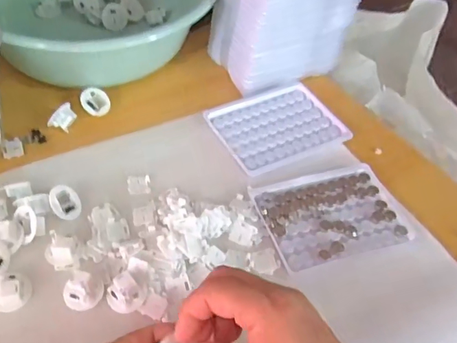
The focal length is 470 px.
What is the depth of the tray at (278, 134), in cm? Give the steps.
Edge pixels: (205, 113), (351, 137)
True span: about 16.0 cm
Span in pixels = sqrt((351 - 205)^2 + (137 - 113)^2) = 148 px
Depth = focal length * true span / span in pixels = 470 * 16.0 / 148 = 50.8 cm
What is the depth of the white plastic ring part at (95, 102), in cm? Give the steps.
Edge pixels: (80, 101), (110, 101)
True span: about 3.4 cm
Span in pixels = 110 - 80 = 30 px
Depth = focal length * true span / span in pixels = 470 * 3.4 / 30 = 53.3 cm
